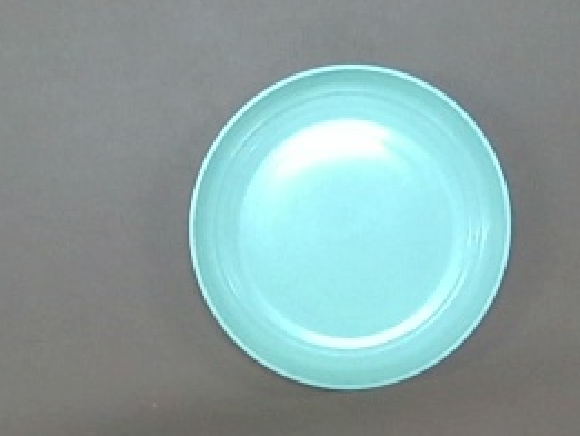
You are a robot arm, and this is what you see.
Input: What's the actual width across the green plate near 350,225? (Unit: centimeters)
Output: Approx. 20 cm.
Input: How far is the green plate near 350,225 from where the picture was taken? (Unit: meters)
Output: Approx. 0.54 m.
